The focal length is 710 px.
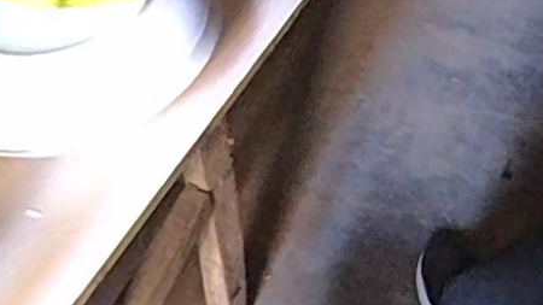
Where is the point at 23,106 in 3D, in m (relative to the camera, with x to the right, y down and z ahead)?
(-0.146, -0.028, 0.445)

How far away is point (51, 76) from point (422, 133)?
759 mm

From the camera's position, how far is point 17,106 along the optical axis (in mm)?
444

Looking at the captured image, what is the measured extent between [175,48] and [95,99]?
57 millimetres

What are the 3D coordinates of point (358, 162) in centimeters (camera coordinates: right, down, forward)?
(13.5, 1.5, 108.8)

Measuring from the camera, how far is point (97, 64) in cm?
44.9

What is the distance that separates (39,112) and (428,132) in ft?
2.521

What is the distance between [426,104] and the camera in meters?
1.149

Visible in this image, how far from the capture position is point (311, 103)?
3.815 ft

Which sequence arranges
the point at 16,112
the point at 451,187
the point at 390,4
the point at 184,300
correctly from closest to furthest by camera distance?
the point at 16,112 < the point at 184,300 < the point at 451,187 < the point at 390,4

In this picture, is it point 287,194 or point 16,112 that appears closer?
point 16,112

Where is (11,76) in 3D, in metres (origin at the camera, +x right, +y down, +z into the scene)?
(-0.153, -0.046, 0.444)

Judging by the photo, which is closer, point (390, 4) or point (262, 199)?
point (262, 199)

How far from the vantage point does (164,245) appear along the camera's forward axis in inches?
25.28

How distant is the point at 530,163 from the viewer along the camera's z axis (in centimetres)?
106.1

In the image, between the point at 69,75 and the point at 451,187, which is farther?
the point at 451,187

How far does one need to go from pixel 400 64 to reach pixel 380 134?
6.38 inches

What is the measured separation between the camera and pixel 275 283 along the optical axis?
38.24 inches

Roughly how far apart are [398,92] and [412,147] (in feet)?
0.388

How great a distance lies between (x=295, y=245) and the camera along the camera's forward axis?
1008mm

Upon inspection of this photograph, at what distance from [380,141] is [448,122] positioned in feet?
0.391

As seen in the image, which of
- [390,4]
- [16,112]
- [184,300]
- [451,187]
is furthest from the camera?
[390,4]

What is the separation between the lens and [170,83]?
449 millimetres
